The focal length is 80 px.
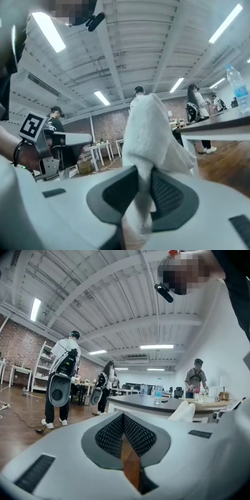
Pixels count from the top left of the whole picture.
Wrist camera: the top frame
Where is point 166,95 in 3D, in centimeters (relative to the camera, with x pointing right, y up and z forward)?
(223.0, 162.6, 414.2)

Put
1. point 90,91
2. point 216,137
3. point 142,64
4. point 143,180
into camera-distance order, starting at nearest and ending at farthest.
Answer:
point 143,180 < point 216,137 < point 142,64 < point 90,91

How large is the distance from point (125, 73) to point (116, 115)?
85.87 inches

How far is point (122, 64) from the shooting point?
2.28 meters

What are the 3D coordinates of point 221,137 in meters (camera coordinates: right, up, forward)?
(0.346, -0.051, 0.184)

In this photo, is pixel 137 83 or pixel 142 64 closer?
pixel 142 64

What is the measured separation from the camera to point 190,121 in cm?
143.4

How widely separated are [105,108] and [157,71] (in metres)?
3.08

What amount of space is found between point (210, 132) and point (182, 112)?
183.74 inches

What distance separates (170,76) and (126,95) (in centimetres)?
238.8

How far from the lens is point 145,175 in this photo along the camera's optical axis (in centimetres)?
9.3

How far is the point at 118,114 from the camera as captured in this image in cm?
442.8

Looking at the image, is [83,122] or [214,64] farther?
[83,122]

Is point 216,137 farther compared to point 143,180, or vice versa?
point 216,137

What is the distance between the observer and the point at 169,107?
4.09 metres

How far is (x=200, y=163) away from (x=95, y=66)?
3437 millimetres

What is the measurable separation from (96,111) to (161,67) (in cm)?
371.0

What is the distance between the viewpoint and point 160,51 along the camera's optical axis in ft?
5.99

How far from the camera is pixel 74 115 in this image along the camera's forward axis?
4.67 m

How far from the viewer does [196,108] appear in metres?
1.19

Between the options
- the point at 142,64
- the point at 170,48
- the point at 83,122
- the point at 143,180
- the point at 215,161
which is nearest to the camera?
the point at 143,180

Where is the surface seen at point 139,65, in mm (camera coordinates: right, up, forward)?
(408, 1955, 2416)

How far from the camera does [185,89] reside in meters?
3.71
